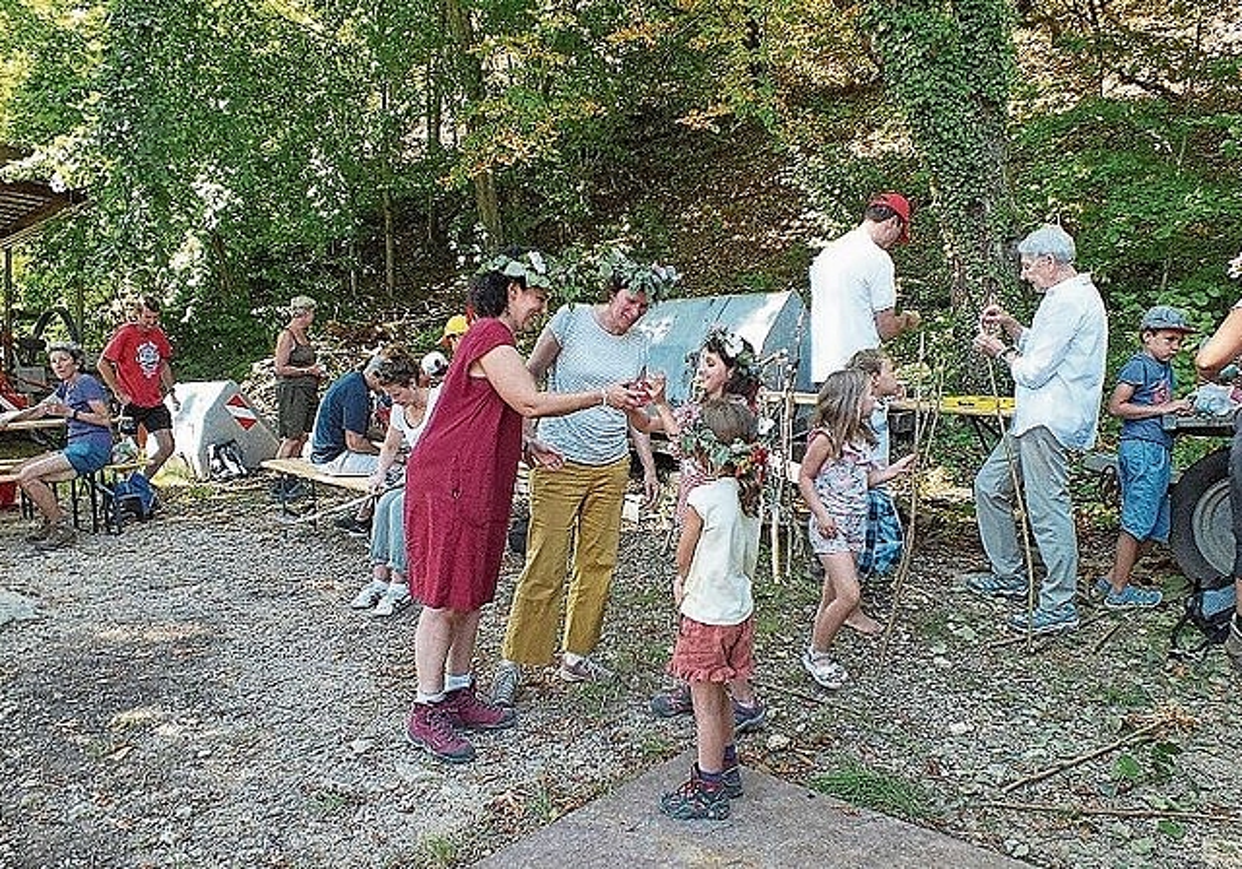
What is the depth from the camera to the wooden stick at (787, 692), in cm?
465.6
